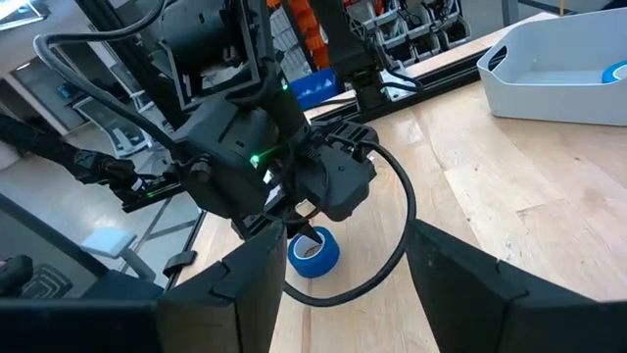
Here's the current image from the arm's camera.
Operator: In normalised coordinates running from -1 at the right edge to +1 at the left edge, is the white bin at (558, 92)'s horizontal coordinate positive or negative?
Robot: negative
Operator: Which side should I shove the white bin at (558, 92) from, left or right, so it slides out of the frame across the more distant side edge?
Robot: right
